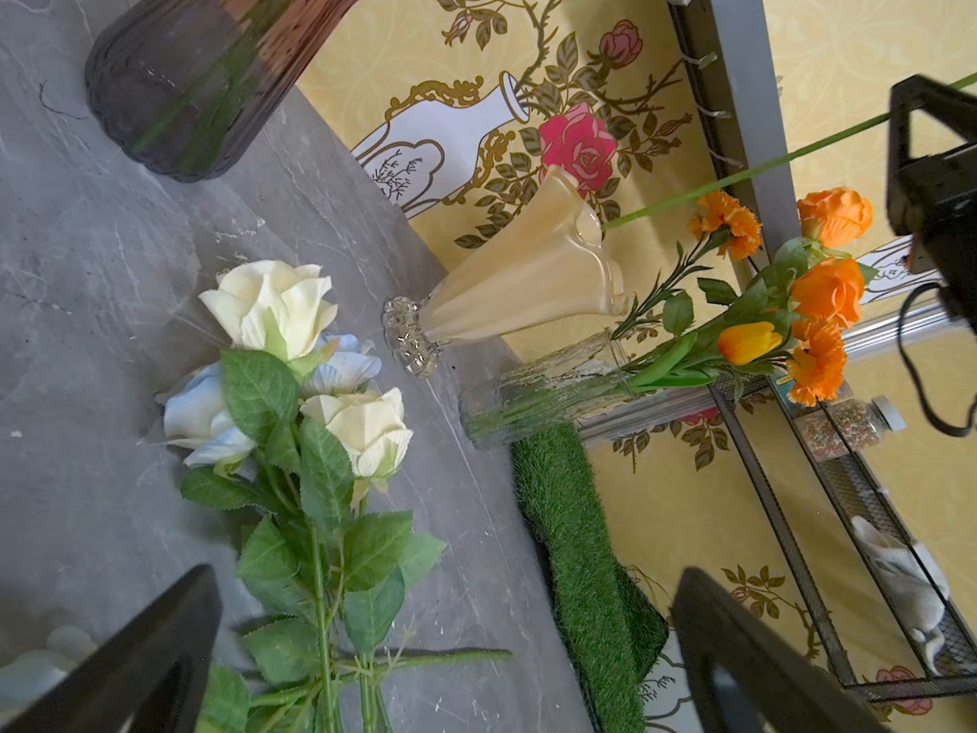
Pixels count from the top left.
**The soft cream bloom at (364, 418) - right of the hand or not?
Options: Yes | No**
No

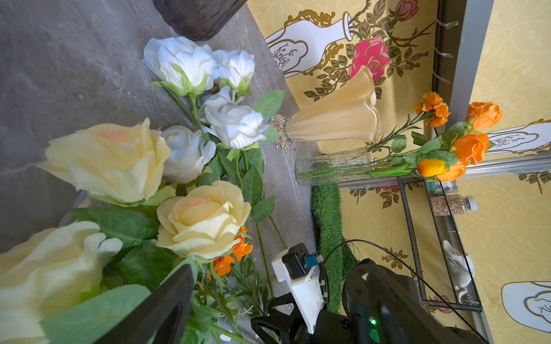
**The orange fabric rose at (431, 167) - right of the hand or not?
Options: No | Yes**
Yes

